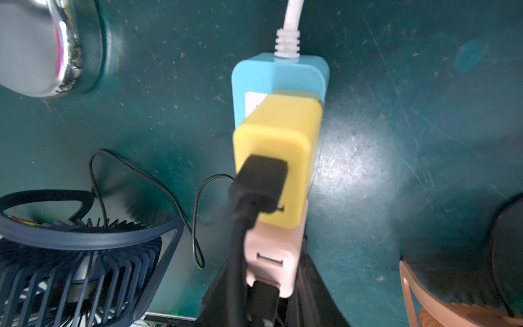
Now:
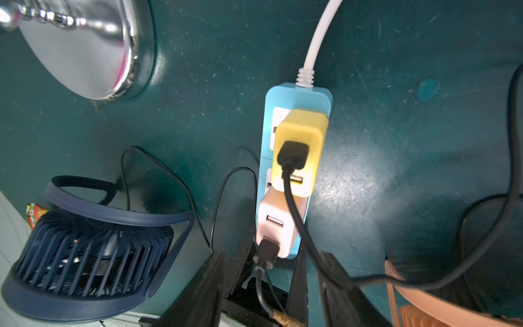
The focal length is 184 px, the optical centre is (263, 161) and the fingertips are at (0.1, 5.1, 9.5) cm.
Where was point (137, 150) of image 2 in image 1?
[107, 154]
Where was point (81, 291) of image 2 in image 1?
[51, 325]
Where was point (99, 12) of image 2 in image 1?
out of view
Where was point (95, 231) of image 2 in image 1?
[61, 256]
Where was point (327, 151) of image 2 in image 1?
[333, 144]
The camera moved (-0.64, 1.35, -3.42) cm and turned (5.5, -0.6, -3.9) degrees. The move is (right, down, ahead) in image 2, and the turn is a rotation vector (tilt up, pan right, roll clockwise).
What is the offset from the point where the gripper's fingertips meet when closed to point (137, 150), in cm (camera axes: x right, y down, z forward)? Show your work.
In image 1: (107, 154)
Lens distortion: small
Corrected for the turn = (107, 154) rotated by (-5.5, 0.6, 3.9) degrees = (111, 161)
Parallax in x = 111 - 137 = -26 px
Pixels from centre = 111 - 263 = -152 px
Depth = (focal length × move right - pixels from centre × move ahead) / parallax = (184 × (-0.64) - (-152) × (-3.42)) / (-26) = (-117.76 - 519.84) / (-26) = -637.6 / (-26) = 24.5 cm
Right of the camera ≈ -16.8 cm
Down from the camera ≈ -1.3 cm
Offset = (right, down, depth) - fingertips = (-16.8, -1.3, 24.5) - (0.1, 5.1, 9.5) = (-16.9, -6.4, 15.0) cm
If I closed now, would that point be between the fingertips? no
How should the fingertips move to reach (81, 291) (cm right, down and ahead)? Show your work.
In image 1: (51, 325)
Lens distortion: small
Corrected for the turn = (51, 325) rotated by (-5.5, 0.6, 3.9) degrees = (24, 341)
Parallax in x = 24 - 81 = -57 px
Pixels from centre = 24 - 263 = -239 px
Depth = (focal length × move right - pixels from centre × move ahead) / parallax = (184 × (-0.64) - (-239) × (-3.42)) / (-57) = (-117.76 - 817.38) / (-57) = -935.14 / (-57) = 16.4 cm
Right of the camera ≈ -16.3 cm
Down from the camera ≈ 10.9 cm
Offset = (right, down, depth) - fingertips = (-16.3, 10.9, 16.4) - (0.1, 5.1, 9.5) = (-16.4, 5.8, 6.9) cm
If I closed now, would that point be between the fingertips? no
